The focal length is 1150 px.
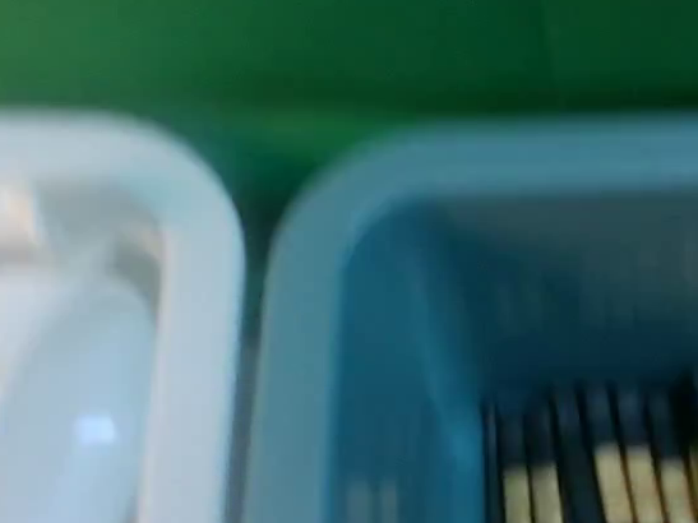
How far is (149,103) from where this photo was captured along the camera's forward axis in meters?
0.283

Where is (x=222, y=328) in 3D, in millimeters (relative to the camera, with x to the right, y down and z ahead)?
(-24, 13, 228)

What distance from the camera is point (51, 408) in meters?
0.230

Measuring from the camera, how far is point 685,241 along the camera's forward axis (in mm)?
247

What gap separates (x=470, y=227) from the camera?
250 mm

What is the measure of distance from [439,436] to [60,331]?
101 millimetres

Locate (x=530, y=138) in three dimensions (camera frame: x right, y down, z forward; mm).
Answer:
(38, -26, 244)

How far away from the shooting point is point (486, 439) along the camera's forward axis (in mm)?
299

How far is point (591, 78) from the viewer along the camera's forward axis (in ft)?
0.839

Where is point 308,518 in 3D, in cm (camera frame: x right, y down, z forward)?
(-0.7, 4.6, 20.8)

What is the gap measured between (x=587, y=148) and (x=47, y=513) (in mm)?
129

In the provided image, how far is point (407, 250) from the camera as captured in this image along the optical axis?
255 mm

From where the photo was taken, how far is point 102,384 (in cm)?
23.5

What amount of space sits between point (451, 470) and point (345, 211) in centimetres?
9.0

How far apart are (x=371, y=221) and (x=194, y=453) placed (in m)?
0.061

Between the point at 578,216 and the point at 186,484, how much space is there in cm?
9.8

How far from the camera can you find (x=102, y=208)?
0.835 feet

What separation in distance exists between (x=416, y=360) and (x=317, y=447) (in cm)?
7.2
